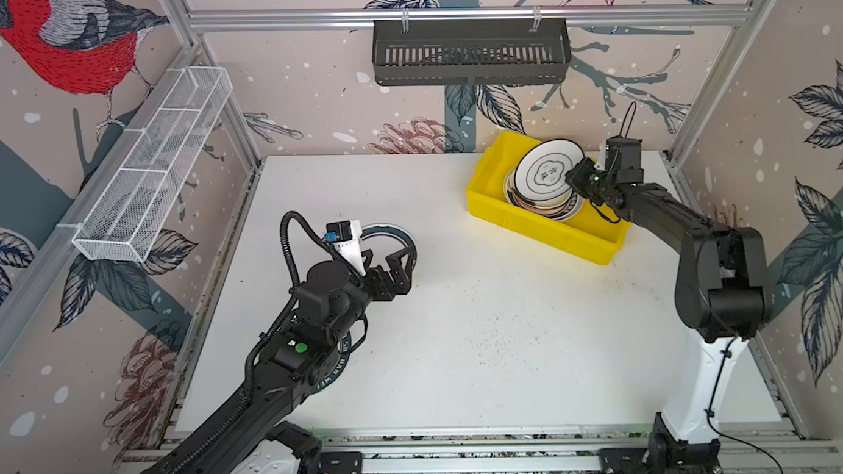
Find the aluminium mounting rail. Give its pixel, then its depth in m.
(477, 470), 0.763 m
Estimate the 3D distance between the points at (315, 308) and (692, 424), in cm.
55.0
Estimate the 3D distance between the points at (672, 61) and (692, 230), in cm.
66.4
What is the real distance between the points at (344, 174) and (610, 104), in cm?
74.8
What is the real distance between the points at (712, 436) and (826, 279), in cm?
37.3
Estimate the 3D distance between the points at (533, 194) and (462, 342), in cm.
39.1
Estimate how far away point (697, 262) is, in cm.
52.0
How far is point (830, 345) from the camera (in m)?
0.77
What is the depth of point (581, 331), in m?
0.92
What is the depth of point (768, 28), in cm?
96.0
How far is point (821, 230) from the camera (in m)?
0.78
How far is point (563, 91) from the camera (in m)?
1.15
